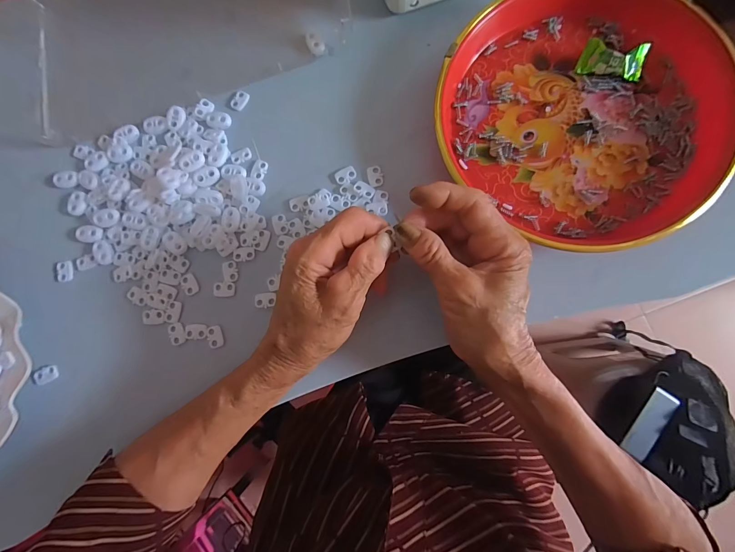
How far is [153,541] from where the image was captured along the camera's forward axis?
228 mm

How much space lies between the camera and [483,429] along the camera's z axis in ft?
1.245

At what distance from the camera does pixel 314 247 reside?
207 millimetres

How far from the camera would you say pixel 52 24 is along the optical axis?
1.029 feet

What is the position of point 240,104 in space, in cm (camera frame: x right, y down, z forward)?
(-11.6, -15.6, 30.7)

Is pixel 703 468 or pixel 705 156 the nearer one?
pixel 705 156

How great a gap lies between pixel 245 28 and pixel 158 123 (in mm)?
123

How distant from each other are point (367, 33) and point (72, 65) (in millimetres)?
283

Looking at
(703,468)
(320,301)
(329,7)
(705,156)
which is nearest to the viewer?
(320,301)

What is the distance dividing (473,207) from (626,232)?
0.464 ft

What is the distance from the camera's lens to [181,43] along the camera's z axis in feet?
1.040

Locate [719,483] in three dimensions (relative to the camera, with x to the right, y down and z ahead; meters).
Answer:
(0.548, 0.322, 0.522)

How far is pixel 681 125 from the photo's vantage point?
0.269 metres

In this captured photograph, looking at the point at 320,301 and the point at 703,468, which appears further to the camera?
the point at 703,468

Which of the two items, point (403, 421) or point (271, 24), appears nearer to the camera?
point (271, 24)

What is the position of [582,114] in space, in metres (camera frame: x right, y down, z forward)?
(0.179, -0.134, 0.278)

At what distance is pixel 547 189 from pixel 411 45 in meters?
0.176

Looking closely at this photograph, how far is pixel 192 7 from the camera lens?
31.7 centimetres

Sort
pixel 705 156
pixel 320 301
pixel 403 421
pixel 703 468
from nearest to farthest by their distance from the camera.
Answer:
pixel 320 301 < pixel 705 156 < pixel 403 421 < pixel 703 468

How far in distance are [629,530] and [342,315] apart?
0.775 feet

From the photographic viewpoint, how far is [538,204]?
274 mm

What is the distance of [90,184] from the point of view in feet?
0.978

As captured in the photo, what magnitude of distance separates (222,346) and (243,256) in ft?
0.256
